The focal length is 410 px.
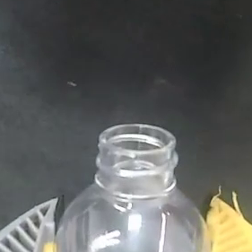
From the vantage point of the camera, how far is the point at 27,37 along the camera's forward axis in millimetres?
139

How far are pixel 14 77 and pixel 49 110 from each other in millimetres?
18

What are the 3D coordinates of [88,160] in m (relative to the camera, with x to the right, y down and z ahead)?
(-0.015, 0.014, 0.165)

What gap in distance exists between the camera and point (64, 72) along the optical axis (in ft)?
0.483

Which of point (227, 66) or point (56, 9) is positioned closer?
point (56, 9)

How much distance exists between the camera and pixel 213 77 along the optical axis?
0.162 metres

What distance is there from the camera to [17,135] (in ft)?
0.505

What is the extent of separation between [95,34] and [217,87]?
0.175ft

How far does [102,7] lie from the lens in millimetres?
140

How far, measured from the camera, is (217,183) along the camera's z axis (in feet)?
0.612

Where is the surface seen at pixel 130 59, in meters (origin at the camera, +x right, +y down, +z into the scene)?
(0.002, -0.024, 0.150)

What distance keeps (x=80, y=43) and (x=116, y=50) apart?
0.013 meters

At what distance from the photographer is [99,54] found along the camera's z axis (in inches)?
5.79

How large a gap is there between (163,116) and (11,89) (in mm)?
60

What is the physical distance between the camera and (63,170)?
16.5 cm

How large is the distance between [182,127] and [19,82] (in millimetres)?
67

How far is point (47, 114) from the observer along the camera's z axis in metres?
0.153

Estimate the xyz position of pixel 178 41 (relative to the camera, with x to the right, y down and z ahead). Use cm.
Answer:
(1.9, -3.1, 15.2)

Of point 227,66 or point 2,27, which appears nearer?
point 2,27

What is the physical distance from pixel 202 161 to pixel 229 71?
41 mm
